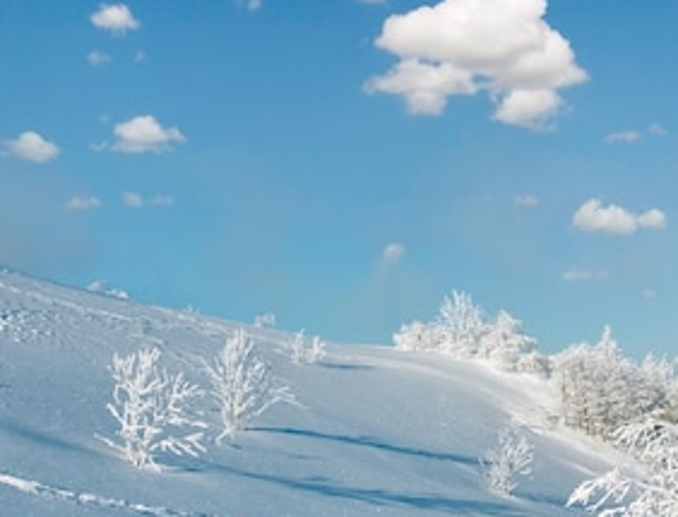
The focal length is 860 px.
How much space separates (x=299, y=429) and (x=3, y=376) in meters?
6.64

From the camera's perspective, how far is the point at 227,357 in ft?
62.1

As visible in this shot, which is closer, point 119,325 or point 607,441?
point 119,325

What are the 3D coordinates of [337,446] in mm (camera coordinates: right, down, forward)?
(-35, 4254, 19456)

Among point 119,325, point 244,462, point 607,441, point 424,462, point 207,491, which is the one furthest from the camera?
point 607,441

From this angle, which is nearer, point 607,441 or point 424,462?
point 424,462

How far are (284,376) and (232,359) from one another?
369 inches

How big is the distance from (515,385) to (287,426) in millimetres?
26536

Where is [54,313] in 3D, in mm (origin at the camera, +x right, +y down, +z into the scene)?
(-7470, 1633, 24933)

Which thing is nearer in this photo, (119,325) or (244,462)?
(244,462)

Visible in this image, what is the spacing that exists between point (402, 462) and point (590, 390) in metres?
22.9

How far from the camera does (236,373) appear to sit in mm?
18108

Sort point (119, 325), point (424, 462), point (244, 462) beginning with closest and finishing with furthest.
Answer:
point (244, 462), point (424, 462), point (119, 325)

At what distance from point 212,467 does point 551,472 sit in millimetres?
16196

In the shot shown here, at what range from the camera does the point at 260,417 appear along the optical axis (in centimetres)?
2093

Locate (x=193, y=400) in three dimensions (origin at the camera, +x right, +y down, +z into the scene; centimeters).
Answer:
(-326, 331, 2039)

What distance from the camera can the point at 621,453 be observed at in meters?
36.4

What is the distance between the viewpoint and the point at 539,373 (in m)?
50.7

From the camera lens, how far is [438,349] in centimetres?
5861

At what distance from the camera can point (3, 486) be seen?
956cm

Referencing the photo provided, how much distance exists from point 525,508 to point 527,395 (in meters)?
24.6

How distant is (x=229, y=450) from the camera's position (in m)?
15.9

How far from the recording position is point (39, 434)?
43.9ft
